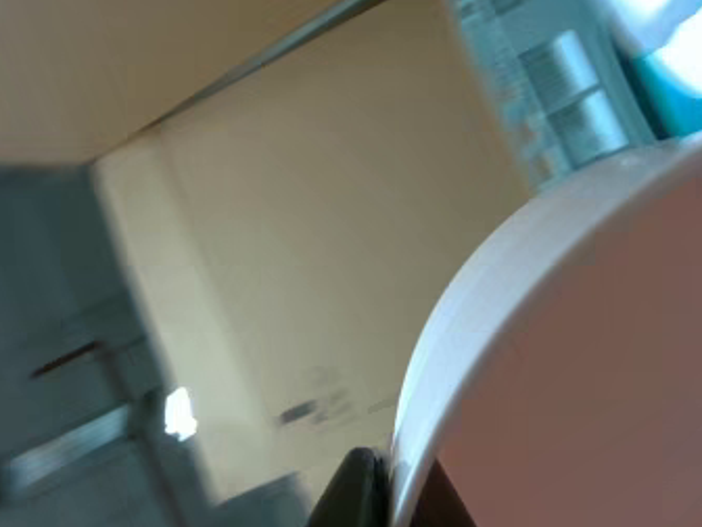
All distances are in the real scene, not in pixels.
What distance is there between pixel column 76, row 459 and pixel column 525, row 21? Reply in plain English.
Answer:
Straight line: 109.3 inches.
What distance is there between pixel column 558, row 126 and pixel column 379, row 417? Reply in plain English.
Answer:
Straight line: 26.5 inches.
What distance is there between pixel column 381, row 170 and pixel column 266, row 99? Reply in plain English.
Answer:
Straight line: 8.5 inches.
Which one is farther, camera-wise: pixel column 379, row 417 or pixel column 525, row 21? Reply in plain English.
Answer:
That's pixel column 379, row 417.
For this image, determine the depth of pixel column 222, row 427. Reply in plain English.
Answer:
I'd say 43.9 inches.
Do you think pixel column 76, row 459 or pixel column 381, row 170 is closer to the camera? Reply in plain English.
Answer:
pixel column 381, row 170
is pixel column 266, row 99 behind pixel column 558, row 126 depth-wise
Return a boolean.
Answer:
true
